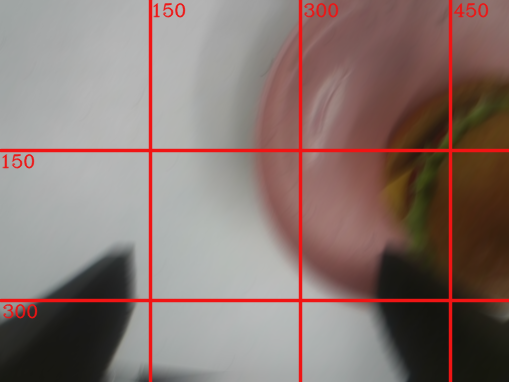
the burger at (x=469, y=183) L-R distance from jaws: right 4 inches
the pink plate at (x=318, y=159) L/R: right
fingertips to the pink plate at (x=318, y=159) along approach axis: 5 inches
